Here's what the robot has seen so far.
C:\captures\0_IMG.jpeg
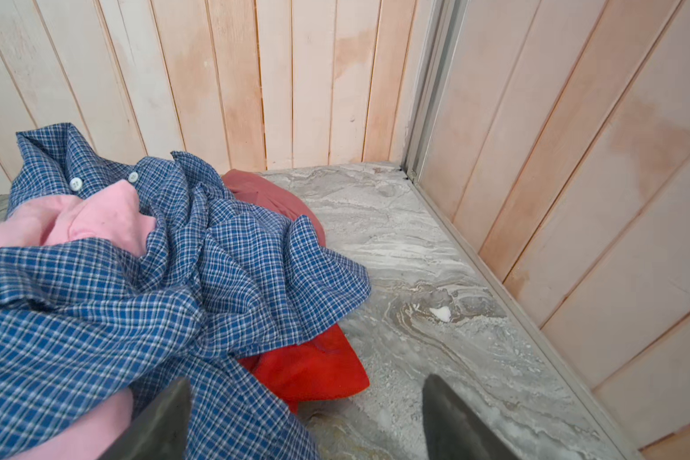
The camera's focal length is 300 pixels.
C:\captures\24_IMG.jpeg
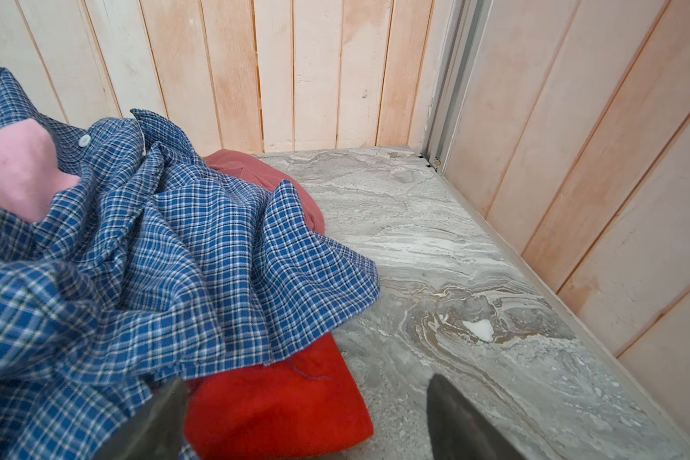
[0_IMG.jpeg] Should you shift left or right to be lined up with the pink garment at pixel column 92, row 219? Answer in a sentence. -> Horizontally, the pink garment at pixel column 92, row 219 is offset from the gripper to the left.
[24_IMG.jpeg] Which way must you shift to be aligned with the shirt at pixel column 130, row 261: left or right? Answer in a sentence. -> The lateral correction needed for the shirt at pixel column 130, row 261 is to the left.
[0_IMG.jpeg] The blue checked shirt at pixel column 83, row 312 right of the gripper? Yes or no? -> No
